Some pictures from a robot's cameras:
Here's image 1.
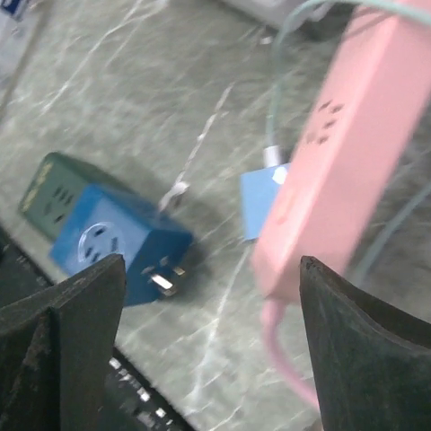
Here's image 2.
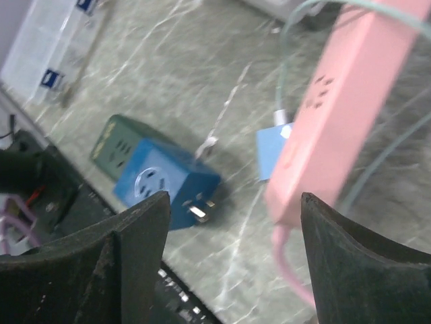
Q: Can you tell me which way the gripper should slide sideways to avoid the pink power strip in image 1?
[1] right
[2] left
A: 2
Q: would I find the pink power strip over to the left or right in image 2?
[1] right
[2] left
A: 1
